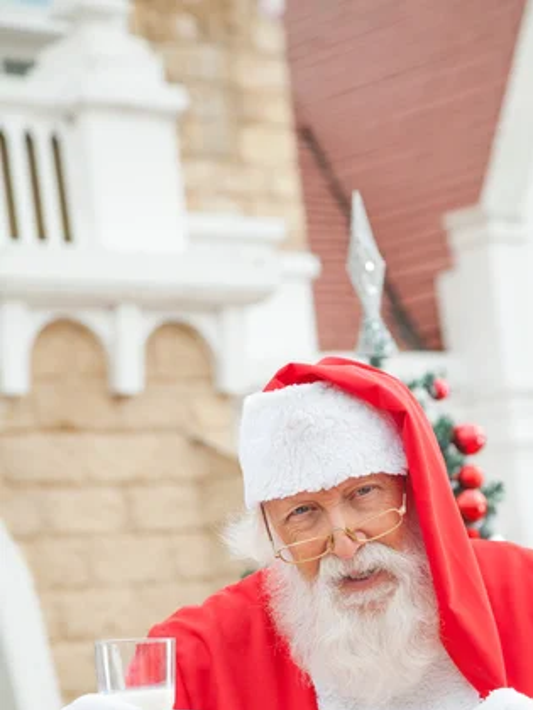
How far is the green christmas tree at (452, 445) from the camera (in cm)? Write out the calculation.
Opposite edges: (426, 373), (492, 535)
True size ≈ 37.9 cm
Size in pixels = sqrt((492 - 426)^2 + (535 - 373)^2) = 175 px
Focal length ≈ 1760 px
Distance = focal length * true size / size in pixels = 1760 * 37.9 / 175 = 381.2 cm
